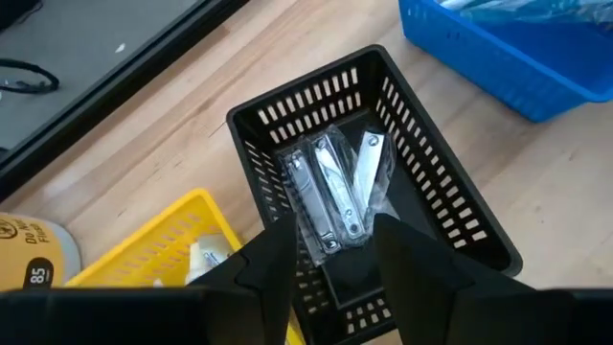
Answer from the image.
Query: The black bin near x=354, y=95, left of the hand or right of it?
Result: Confirmed: right.
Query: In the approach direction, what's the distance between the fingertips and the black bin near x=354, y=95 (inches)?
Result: Approx. 5.4 inches.
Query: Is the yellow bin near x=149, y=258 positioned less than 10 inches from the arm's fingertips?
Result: Yep.
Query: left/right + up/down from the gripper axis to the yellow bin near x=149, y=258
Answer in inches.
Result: The gripper should go 4.4 inches to the left and 2.4 inches down.
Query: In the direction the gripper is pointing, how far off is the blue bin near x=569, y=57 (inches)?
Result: Around 5.8 inches forward.
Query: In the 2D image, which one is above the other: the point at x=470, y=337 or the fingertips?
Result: The fingertips appear above the point at x=470, y=337 in the 2D image.
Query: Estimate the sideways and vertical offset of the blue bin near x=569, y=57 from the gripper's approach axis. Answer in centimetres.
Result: To center the blue bin near x=569, y=57 on the tool axis, the gripper moves 18.3 centimetres to the right and 5.9 centimetres up.
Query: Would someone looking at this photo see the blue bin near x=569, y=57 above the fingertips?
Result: Yep.
